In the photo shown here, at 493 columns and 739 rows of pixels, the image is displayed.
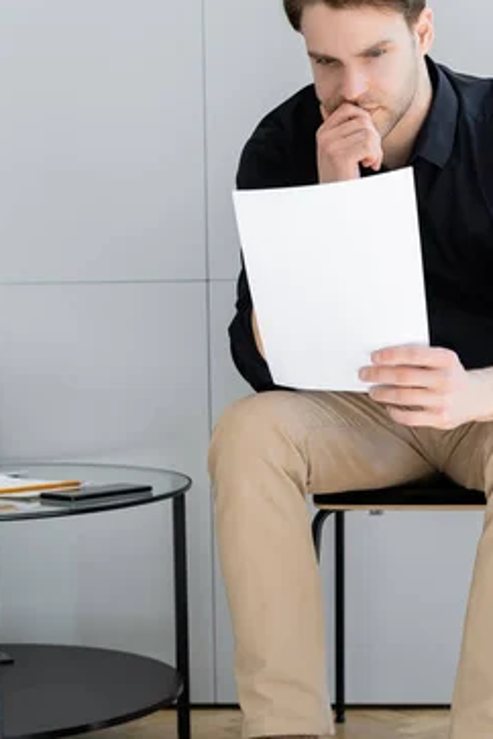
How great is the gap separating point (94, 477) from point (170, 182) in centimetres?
66

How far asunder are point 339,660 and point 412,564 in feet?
0.79

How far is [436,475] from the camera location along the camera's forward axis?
7.34ft

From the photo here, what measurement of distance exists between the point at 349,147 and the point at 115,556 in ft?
3.88

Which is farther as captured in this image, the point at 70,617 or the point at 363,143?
the point at 70,617

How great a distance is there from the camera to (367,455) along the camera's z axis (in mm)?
2136

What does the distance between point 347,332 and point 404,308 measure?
0.08 metres

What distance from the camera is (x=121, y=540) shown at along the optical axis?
2.91m

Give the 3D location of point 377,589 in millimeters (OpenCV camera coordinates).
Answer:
(253, 424, 2866)

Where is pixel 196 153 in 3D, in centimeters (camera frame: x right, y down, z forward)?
(-10, -41, 285)

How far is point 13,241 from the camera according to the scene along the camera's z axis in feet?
9.42

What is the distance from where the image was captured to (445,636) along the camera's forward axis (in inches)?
113

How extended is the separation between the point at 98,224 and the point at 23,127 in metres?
0.24

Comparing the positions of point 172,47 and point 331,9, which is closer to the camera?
point 331,9

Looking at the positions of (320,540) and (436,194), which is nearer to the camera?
(436,194)

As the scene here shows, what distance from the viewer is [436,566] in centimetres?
286

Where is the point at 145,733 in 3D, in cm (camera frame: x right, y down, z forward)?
(-18, 66, 269)

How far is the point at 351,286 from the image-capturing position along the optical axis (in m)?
1.73

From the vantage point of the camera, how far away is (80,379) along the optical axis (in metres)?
2.88

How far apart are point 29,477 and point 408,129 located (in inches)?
33.6

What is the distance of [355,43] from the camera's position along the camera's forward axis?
2019 millimetres
